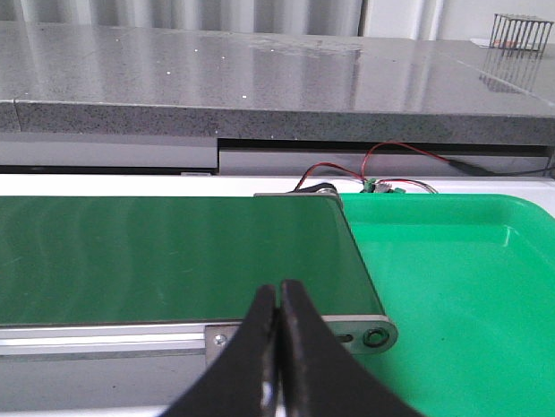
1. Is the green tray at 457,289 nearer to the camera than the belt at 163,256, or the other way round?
The belt.
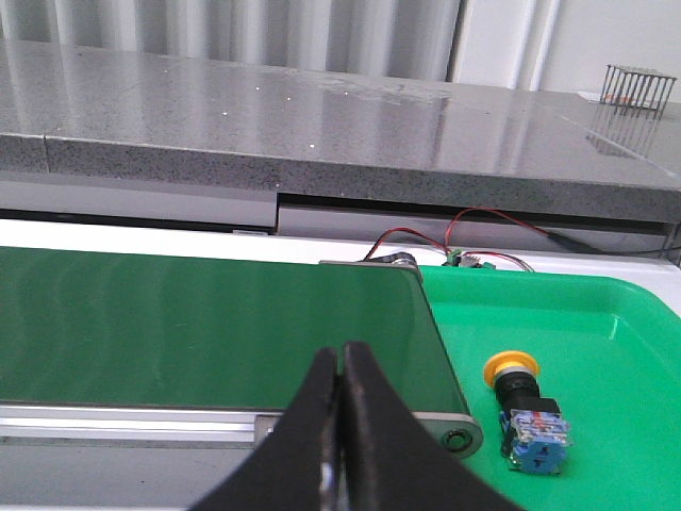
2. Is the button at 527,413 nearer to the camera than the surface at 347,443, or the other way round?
The surface at 347,443.
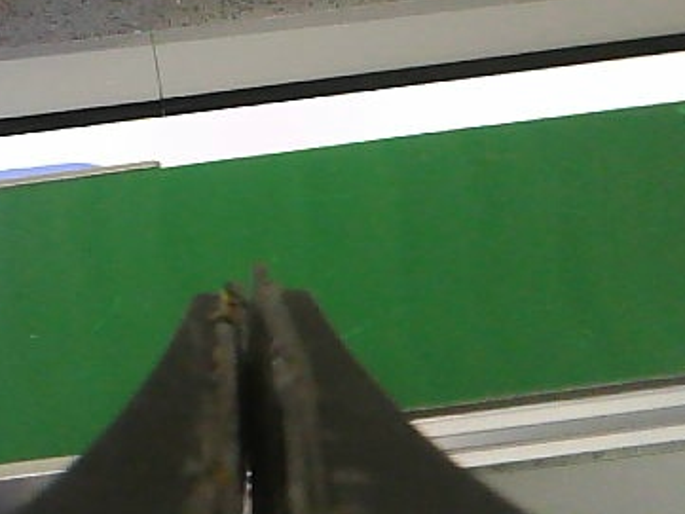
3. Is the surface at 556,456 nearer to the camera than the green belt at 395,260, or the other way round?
The surface at 556,456.
